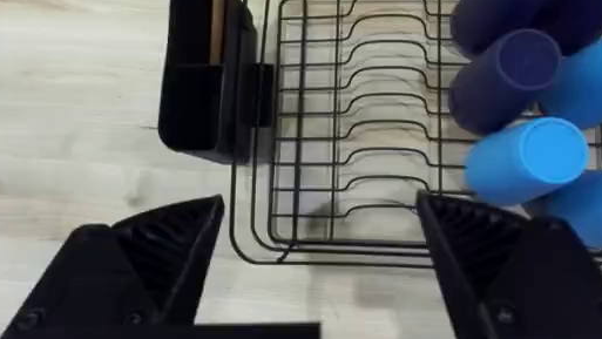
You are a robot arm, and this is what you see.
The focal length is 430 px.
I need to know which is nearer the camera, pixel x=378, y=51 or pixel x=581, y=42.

pixel x=581, y=42

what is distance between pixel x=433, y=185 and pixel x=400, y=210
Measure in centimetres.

4.3 cm

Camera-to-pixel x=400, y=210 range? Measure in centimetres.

44.7 cm

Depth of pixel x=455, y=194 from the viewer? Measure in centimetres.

44.0 cm

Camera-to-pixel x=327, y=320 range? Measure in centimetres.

43.9 cm

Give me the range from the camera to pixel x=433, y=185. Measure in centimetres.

44.5 cm

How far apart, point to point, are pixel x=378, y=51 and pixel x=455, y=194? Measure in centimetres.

17.8 cm

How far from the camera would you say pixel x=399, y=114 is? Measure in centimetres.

46.2 cm

